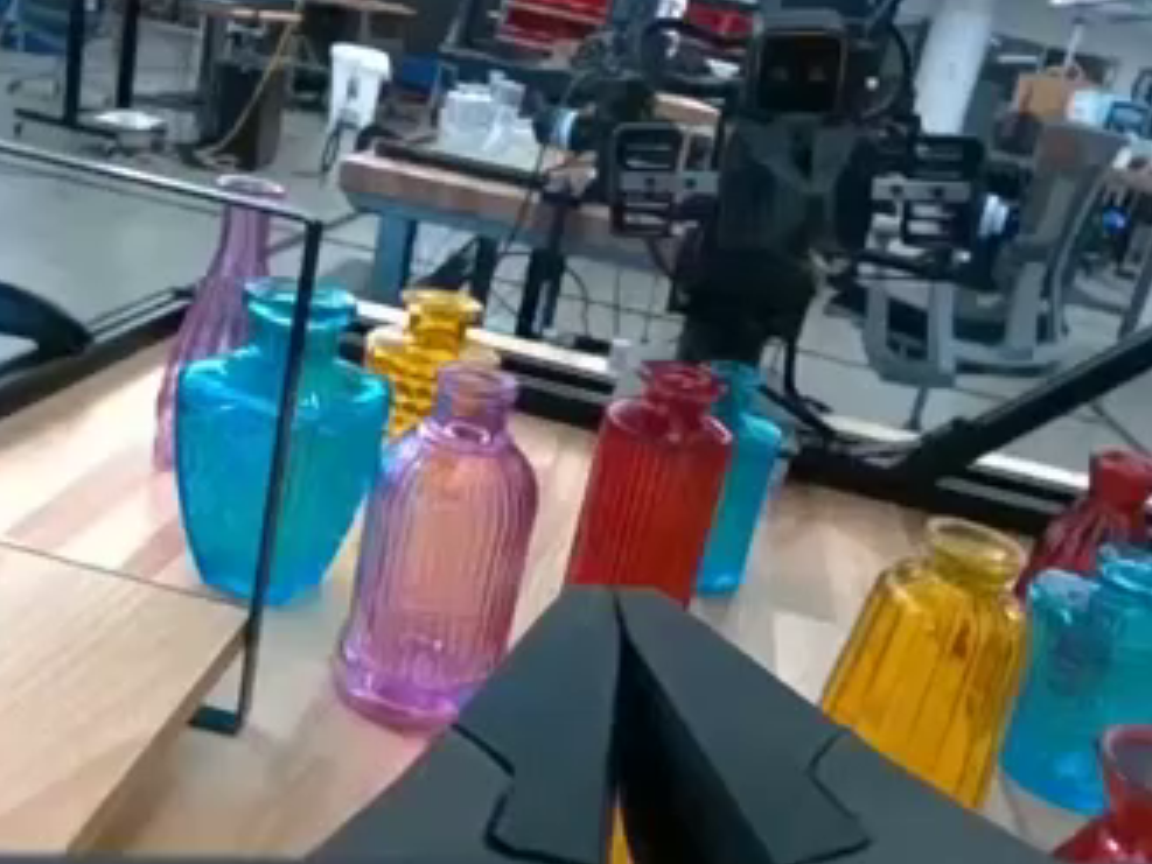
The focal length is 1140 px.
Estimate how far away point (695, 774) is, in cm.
7.5
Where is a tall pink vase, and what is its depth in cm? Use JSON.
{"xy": [456, 484], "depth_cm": 39.1}
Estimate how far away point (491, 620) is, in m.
0.41
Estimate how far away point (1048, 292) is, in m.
3.22
